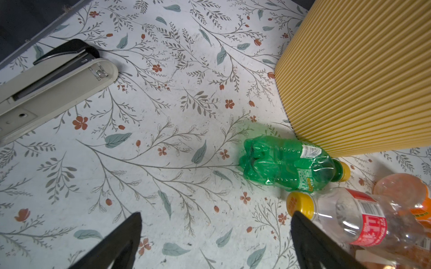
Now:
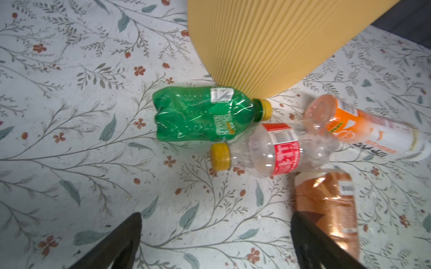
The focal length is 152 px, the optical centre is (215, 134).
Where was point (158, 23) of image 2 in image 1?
[249, 61]
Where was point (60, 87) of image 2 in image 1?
[167, 105]
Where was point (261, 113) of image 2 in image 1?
[339, 175]
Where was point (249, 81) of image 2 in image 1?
[338, 145]
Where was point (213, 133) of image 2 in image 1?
[294, 186]
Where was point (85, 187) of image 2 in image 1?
[176, 203]
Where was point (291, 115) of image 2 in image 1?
[360, 180]
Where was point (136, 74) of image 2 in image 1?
[226, 107]
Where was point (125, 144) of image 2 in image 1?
[211, 170]
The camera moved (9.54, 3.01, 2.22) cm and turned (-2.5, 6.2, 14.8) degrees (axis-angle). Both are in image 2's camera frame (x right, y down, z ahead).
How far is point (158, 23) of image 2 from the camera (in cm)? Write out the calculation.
Same point in image 1: (249, 61)
Lens distortion: small, but non-square pixels can throw off triangulation
Estimated depth ≈ 26.0 cm
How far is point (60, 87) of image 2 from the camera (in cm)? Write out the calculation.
Same point in image 1: (167, 105)
Lens distortion: small
With the camera's turn undone = (167, 105) rotated by (2.5, -6.2, -14.8) degrees = (141, 113)
Parallax in x = 141 - 60 = 81 px
Pixels from centre = 141 - 215 = -74 px
Depth = (focal length × move right - pixels from centre × move ahead) / parallax = (152 × 9.54 - (-74) × 2.22) / 81 = (1450.08 - (-164.28)) / 81 = 1614.36 / 81 = 19.9 cm
